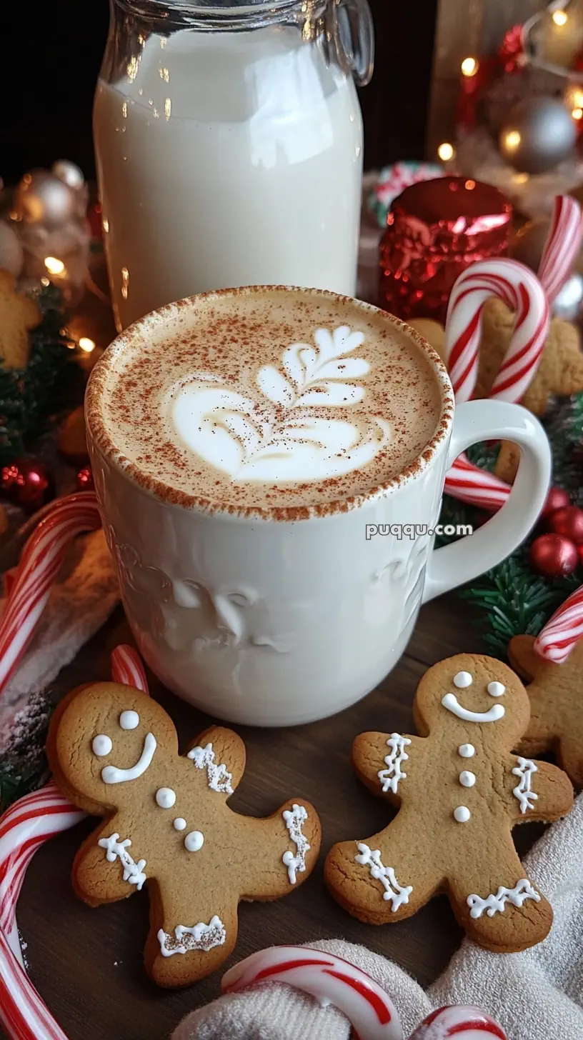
The gingerbread man cookie at (172, 826) to the red and white striped candy cane at (511, 365), how far, in inches? Roughly is fine. Format: JSON
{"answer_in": 7}
How far is the white ceramic mug from where the picture was taken, in inches? Roughly is fine. Format: JSON
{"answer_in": 15}
what depth is pixel (326, 513) at
Use inches. Roughly is fine. Format: JSON
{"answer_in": 15}
which one closer to camera, the white foam swirl or the red and white striped candy cane at (511, 365)? Format: JSON
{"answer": "white foam swirl"}
Am I right that pixel (546, 134) is closer to the camera than the gingerbread man cookie at (172, 826), or not? Format: JSON
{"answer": false}
How far apart are the white foam swirl at (285, 415) and the white ceramic mug at (302, 573) in real space, point to point, in inches? Roughly is fine. Format: JSON
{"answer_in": 2}
How far does the camera sit from pixel (513, 281), in inches? Roughly is fine. Format: JSON
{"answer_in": 18}
